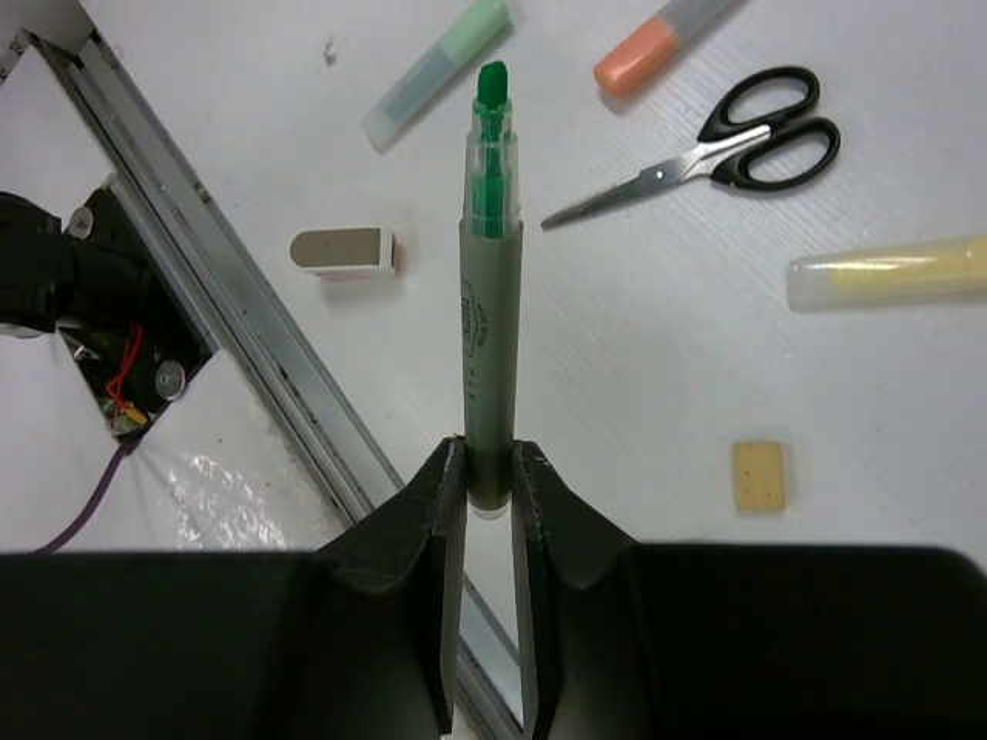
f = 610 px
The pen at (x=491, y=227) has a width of 0.010 m.
